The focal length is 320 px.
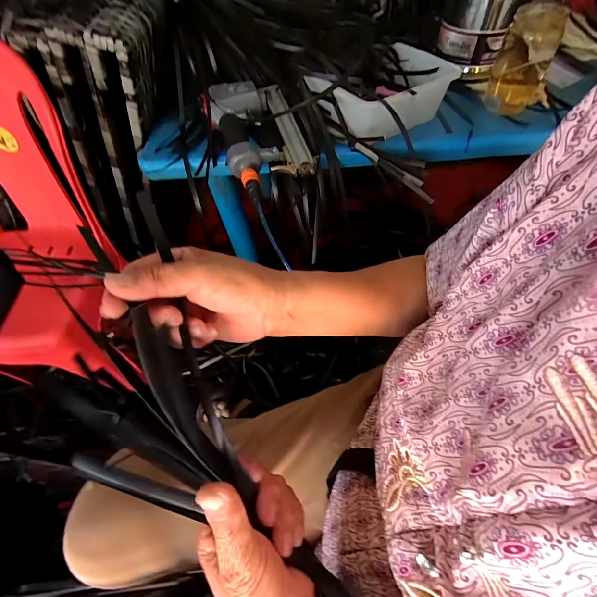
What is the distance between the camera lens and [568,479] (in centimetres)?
13.0

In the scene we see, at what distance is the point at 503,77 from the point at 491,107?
5.4 centimetres

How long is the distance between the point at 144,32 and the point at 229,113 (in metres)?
0.179

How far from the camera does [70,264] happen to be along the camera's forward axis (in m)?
0.670

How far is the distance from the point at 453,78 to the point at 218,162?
41.8cm

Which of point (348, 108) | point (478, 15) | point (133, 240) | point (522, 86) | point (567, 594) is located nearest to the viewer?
point (567, 594)

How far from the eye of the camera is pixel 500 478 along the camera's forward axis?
5.98 inches

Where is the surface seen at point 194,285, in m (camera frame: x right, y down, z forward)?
(-0.074, -0.009, 0.230)

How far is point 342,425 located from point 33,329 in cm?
64.6

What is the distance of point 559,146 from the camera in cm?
17.9

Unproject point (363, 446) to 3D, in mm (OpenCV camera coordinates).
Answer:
(65, 148, 323)

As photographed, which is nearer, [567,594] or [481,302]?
[567,594]

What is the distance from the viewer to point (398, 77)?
0.629 metres

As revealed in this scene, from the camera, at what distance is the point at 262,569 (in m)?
0.199

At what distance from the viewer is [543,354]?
15.2 cm

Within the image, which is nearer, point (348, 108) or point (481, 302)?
point (481, 302)

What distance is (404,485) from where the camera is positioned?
0.237m

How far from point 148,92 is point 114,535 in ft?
2.214

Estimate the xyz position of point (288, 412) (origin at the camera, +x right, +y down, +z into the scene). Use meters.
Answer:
(-0.012, 0.138, 0.391)

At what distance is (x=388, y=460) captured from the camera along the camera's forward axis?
0.828 ft

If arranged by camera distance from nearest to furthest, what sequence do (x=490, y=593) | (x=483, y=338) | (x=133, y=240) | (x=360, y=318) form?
(x=490, y=593) → (x=483, y=338) → (x=360, y=318) → (x=133, y=240)

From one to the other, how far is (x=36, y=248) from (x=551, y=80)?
46.38 inches

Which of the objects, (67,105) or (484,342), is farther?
(67,105)
